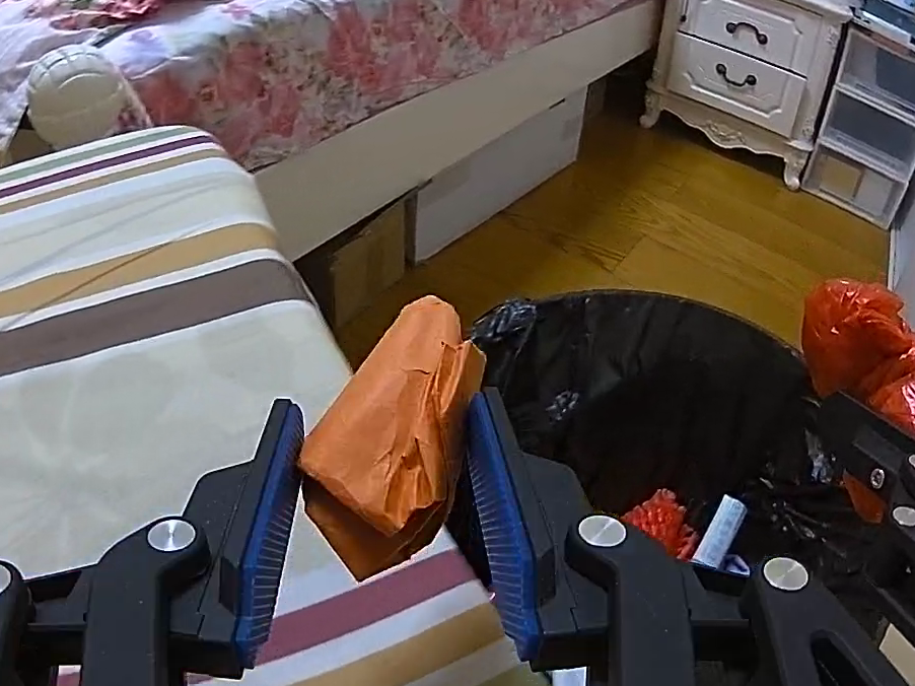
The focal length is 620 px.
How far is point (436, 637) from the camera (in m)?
0.145
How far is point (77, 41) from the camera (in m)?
0.560
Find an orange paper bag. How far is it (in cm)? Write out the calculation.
Location: (397, 438)
Edges: (339, 393), (455, 480)
Apparent size = sqrt((455 - 339)^2 + (480 - 393)^2) = 145 px
Actual size: about 2.7 cm
Depth = focal length * actual size / apparent size = 620 * 2.7 / 145 = 11.5 cm
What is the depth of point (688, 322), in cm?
33.7
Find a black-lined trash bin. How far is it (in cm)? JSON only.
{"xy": [619, 361], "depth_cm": 34.4}
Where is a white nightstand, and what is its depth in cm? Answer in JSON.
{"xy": [746, 56], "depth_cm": 142.0}
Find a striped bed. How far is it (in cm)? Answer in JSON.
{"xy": [20, 312], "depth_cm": 23.8}
